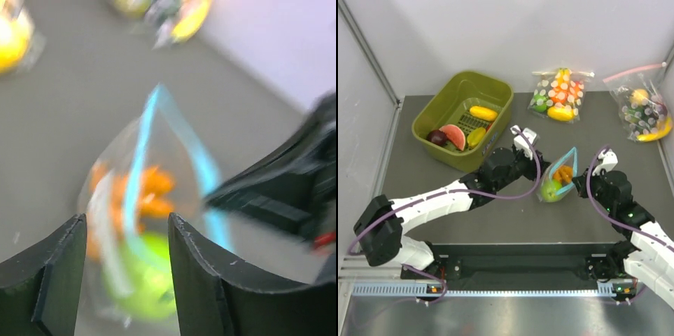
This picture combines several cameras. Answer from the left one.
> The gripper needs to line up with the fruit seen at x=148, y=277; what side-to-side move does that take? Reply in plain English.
Something like 19 mm right.
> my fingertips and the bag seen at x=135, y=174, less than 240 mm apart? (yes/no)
yes
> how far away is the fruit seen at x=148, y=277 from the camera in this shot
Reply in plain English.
The fruit seen at x=148, y=277 sits about 257 mm away.
